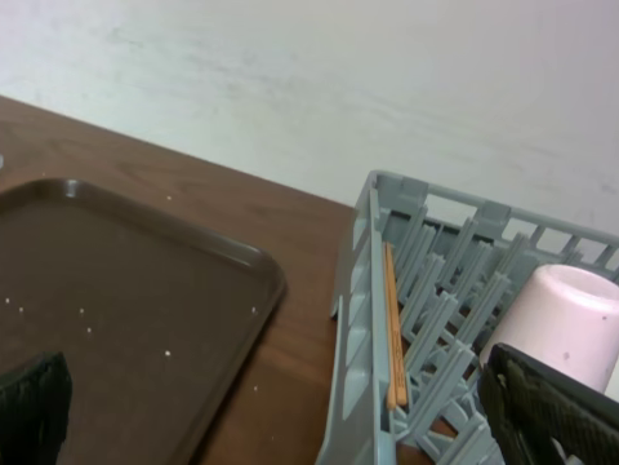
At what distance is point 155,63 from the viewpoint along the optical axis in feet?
1.921

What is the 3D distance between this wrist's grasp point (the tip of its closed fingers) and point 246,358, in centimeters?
24.2

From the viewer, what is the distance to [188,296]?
362 millimetres

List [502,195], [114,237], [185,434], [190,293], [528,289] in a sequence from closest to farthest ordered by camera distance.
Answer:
1. [185,434]
2. [528,289]
3. [190,293]
4. [114,237]
5. [502,195]

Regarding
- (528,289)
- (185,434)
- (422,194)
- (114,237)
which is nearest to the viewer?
(185,434)

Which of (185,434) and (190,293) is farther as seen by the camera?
(190,293)

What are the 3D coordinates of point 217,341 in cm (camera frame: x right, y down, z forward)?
(-7.3, 8.6, 32.6)

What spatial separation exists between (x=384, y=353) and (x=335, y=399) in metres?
0.057

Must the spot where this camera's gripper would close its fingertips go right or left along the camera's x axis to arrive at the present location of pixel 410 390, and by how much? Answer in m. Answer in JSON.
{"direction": "right", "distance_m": 0.084}

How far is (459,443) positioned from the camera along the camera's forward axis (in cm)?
23.6

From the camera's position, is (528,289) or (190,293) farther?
(190,293)

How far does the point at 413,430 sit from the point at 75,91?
0.656m

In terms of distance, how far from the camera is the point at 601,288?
0.285 meters

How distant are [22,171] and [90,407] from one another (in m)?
0.350

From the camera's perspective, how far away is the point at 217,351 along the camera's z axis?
0.317 meters

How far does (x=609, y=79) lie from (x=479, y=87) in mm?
137

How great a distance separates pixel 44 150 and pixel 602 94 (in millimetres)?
697

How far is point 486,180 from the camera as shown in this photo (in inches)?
22.84

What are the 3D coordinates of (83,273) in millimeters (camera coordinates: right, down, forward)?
(-197, 35, 346)

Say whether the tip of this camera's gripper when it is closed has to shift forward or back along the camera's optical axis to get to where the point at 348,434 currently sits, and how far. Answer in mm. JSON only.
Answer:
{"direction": "forward", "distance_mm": 118}

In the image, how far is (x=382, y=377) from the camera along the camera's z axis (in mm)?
208

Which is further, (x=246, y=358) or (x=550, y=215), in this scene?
(x=550, y=215)

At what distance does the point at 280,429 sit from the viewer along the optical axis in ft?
0.916

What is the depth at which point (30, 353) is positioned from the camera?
266 mm

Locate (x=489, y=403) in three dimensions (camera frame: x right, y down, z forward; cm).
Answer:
(4.0, 3.8, 9.8)

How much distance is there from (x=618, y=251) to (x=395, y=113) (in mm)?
297

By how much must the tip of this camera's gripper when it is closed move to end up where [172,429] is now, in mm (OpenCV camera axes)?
(-76, 88, 159)
